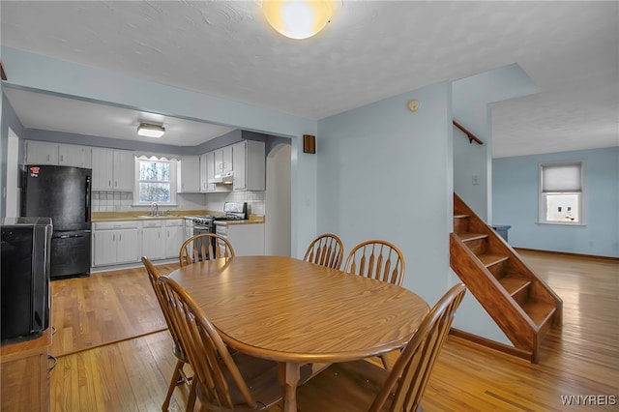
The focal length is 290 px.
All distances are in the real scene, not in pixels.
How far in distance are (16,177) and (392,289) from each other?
4.99 metres

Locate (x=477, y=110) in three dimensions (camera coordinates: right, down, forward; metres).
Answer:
(1.99, -1.13, 3.45)

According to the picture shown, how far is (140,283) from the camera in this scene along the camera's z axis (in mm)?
4129

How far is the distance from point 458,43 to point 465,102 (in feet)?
6.13

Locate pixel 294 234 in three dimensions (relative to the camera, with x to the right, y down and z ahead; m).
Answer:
(-0.20, 0.37, 3.79)

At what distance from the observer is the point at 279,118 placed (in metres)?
3.51

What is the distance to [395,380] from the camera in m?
0.81

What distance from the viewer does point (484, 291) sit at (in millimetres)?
2443

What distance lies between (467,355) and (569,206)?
611 centimetres

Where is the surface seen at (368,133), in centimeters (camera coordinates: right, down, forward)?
(66, -80, 321)

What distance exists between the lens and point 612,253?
5.80 metres

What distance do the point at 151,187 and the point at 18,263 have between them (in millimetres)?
5015

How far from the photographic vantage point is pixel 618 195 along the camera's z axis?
5719mm

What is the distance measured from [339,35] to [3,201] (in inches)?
135

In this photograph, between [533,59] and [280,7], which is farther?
[533,59]

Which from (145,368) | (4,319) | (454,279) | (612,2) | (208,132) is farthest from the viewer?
(208,132)

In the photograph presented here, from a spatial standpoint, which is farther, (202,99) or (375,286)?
(202,99)

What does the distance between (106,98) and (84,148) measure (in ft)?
10.6

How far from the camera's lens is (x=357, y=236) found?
3352mm

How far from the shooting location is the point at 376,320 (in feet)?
3.71

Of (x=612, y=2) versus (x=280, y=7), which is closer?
(x=280, y=7)

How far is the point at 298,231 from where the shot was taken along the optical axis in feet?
12.3

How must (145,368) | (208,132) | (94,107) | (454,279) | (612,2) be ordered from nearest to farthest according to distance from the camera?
(612,2)
(145,368)
(454,279)
(94,107)
(208,132)
